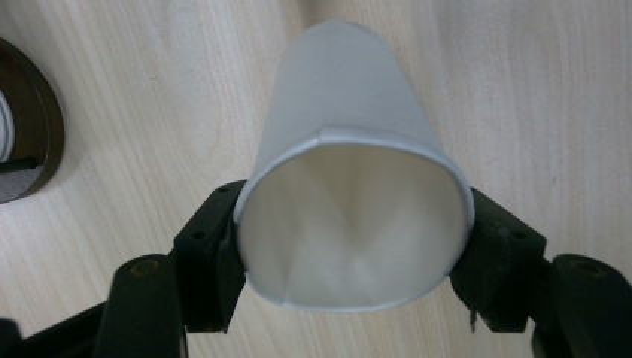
distance camera to the surface at x=182, y=152	20.0 cm
sensor-to-surface at x=143, y=88 distance	19.3 cm
distance from the surface at x=124, y=134 to the surface at x=464, y=29	20.8 cm
measured depth of the surface at x=94, y=184	20.9 cm
dist the surface at x=473, y=149 to the surface at x=182, y=152	17.5 cm
the surface at x=124, y=134 distance from viewpoint	20.0 cm
the surface at x=142, y=46 depth estimate	18.7 cm
